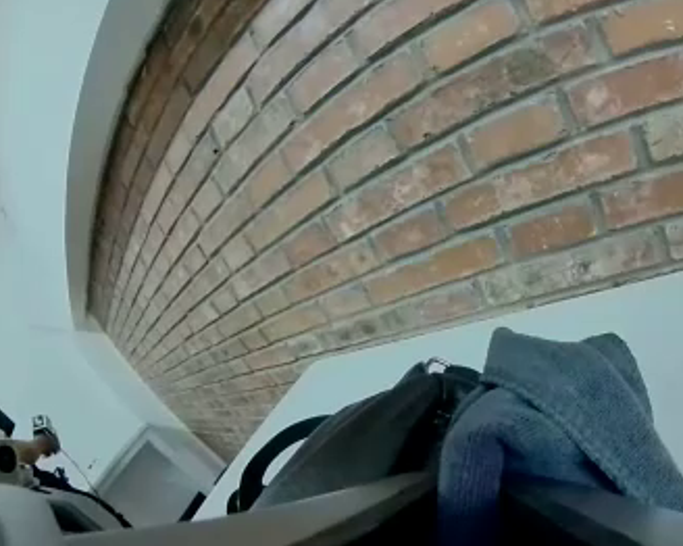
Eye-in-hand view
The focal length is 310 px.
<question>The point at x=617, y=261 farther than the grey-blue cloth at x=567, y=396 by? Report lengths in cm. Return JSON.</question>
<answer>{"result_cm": 19.2}</answer>
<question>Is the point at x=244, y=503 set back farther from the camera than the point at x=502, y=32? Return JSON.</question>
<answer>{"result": true}</answer>
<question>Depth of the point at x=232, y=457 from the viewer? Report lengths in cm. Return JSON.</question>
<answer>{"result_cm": 184.2}</answer>
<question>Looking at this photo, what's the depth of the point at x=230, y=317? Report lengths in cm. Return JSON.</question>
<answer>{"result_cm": 83.8}</answer>
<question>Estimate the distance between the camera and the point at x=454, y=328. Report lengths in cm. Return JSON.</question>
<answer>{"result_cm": 45.0}</answer>
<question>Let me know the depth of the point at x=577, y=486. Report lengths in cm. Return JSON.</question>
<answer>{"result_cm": 6.2}</answer>
